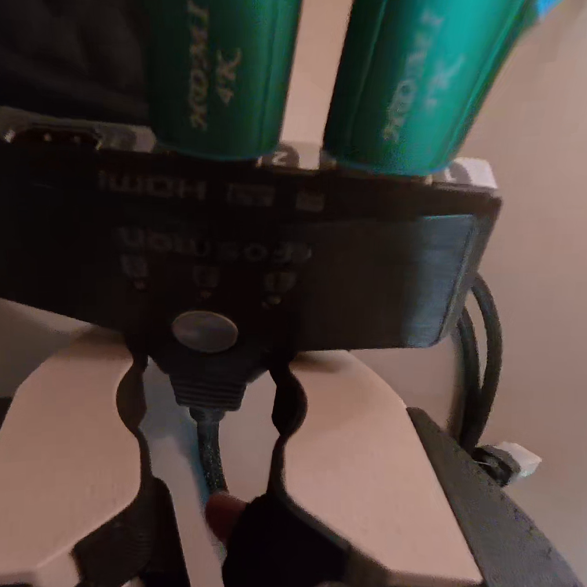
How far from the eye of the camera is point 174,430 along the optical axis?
148 millimetres

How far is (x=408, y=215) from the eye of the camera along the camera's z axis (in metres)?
0.082

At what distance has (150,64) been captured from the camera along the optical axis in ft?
0.214

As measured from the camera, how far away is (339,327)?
97 millimetres

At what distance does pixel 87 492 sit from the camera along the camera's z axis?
66 mm

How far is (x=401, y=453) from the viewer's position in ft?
0.274

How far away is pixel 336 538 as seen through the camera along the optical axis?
0.215 feet

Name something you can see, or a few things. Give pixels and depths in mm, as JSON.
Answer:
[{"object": "black HDMI switch", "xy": [258, 246], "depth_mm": 84}]

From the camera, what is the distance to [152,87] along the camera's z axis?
0.221 ft

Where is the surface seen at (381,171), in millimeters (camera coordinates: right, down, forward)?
(11, -16, 72)
